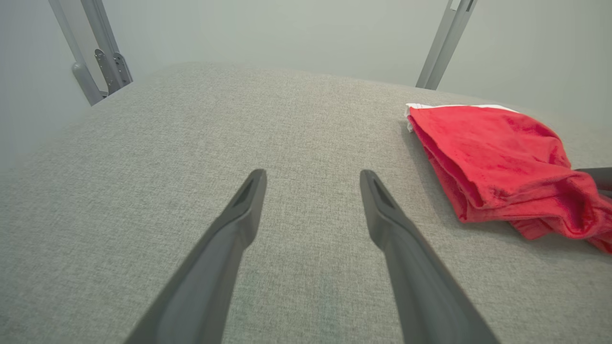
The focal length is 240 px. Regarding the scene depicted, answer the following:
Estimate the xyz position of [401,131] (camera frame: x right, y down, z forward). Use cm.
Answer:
(11.3, -4.0, 27.1)

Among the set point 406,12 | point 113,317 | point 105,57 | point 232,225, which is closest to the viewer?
point 232,225

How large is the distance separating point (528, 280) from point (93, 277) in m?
0.295

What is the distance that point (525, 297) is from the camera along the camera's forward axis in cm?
14.8

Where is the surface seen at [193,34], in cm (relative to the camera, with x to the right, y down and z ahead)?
(-33.8, -39.3, 68.2)

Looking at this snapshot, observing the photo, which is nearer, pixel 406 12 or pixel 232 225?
pixel 232 225

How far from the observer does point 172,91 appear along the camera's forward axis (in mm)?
315

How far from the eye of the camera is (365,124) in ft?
0.906

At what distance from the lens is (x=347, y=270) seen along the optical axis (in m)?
0.155

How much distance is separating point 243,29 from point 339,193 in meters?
0.655

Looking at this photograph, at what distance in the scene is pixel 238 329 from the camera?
0.427 ft

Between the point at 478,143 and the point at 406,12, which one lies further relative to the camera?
the point at 406,12

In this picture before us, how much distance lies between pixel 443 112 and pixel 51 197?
37.0cm

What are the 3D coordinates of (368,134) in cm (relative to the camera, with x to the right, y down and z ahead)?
(7.1, -3.4, 26.0)

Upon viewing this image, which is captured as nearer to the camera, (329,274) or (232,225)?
(232,225)

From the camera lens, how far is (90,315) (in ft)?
0.419

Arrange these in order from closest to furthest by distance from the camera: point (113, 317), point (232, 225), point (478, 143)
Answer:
point (232, 225), point (113, 317), point (478, 143)

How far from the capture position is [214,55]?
717mm

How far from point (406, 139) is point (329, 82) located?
0.168 meters

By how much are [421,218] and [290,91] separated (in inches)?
9.25

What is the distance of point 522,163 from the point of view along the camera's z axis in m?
0.169

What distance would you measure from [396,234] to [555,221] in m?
0.168

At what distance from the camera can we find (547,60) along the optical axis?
61.5 centimetres
